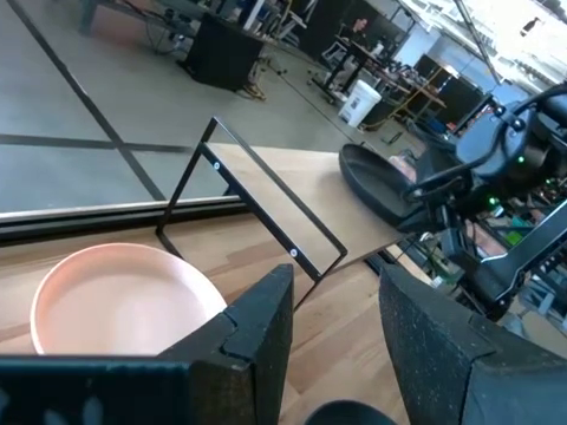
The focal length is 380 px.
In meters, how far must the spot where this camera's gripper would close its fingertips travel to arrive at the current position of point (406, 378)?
0.03

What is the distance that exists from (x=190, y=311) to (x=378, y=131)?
14.591 ft

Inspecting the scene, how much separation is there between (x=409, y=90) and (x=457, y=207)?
4432 mm

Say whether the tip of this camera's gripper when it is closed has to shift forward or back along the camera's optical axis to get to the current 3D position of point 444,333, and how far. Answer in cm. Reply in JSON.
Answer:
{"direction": "back", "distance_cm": 4.3}

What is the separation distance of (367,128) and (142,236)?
14.811 feet

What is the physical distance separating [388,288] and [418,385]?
0.02 metres

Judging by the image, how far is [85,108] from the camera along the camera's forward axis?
227.5cm

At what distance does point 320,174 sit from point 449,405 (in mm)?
501

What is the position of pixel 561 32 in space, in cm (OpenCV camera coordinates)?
(287.0, -186.0, 374.5)

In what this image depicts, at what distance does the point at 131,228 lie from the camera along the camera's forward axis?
479mm

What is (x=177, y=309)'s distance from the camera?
423 mm

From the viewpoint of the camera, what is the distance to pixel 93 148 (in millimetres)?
2023

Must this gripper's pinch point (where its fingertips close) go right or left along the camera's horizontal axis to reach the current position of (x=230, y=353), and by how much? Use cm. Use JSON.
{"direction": "left", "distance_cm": 2.5}

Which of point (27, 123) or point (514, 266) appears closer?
point (514, 266)

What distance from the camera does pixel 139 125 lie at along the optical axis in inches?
96.14

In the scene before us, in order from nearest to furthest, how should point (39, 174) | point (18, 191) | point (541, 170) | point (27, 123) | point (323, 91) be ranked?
point (541, 170)
point (18, 191)
point (39, 174)
point (27, 123)
point (323, 91)

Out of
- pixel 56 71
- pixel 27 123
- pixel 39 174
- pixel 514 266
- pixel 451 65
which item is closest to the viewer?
pixel 514 266

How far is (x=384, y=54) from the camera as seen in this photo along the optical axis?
447.6 centimetres

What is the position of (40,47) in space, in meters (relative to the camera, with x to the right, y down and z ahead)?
(-1.535, -1.046, 2.514)

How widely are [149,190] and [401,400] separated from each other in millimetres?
1755

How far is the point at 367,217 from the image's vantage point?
1.724 feet

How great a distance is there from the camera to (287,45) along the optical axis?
477.9 cm

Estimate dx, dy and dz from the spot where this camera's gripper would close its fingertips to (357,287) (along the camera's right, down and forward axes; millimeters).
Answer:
(115, 113, 565)

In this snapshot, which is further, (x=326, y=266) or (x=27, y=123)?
(x=27, y=123)

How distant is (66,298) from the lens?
36.6 centimetres

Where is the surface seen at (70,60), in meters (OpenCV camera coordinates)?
(-1.400, -1.000, 2.601)

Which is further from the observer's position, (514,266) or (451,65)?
(451,65)
